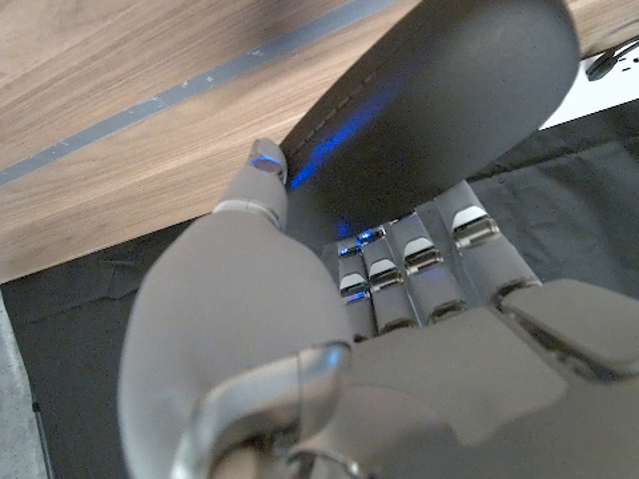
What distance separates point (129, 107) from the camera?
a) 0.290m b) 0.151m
a
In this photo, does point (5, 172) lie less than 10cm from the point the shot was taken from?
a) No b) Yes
a
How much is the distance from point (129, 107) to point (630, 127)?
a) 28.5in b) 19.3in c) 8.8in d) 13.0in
a
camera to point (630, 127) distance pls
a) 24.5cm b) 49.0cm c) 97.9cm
b
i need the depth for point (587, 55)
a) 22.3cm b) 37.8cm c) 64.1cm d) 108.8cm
b
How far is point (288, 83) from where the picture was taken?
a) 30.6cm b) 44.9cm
a
